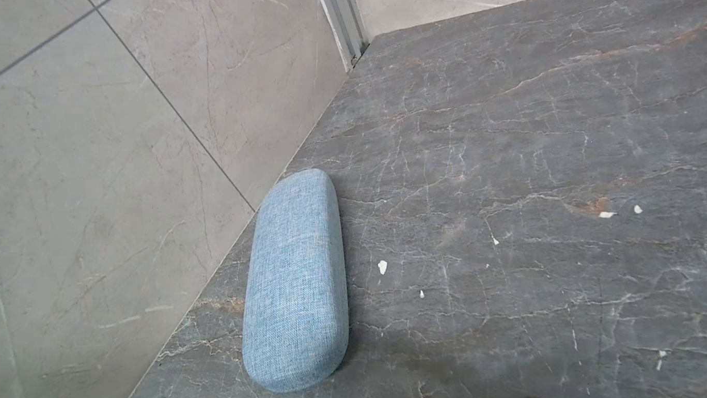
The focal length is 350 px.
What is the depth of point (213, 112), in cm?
35.6
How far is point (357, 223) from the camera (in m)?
0.263
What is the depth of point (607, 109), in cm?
23.6
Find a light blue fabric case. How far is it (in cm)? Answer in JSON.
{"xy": [295, 281], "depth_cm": 20.2}
